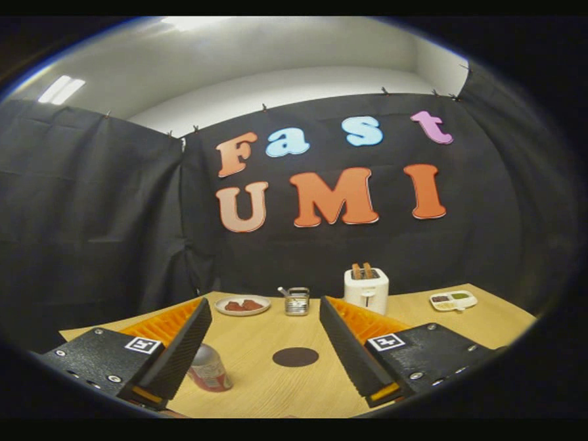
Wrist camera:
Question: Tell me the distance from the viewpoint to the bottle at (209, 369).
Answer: Maybe 163 mm.

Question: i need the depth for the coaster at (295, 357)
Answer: 272 mm, roughly.

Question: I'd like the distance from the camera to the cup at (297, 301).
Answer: I'd say 523 mm.

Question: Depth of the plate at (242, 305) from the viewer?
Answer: It's roughly 592 mm from the lens.

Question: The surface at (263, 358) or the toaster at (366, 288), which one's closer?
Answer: Looks like the surface at (263, 358).

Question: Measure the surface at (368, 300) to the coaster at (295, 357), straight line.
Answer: Around 213 mm, point to point.

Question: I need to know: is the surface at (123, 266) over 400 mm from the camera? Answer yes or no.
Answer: yes

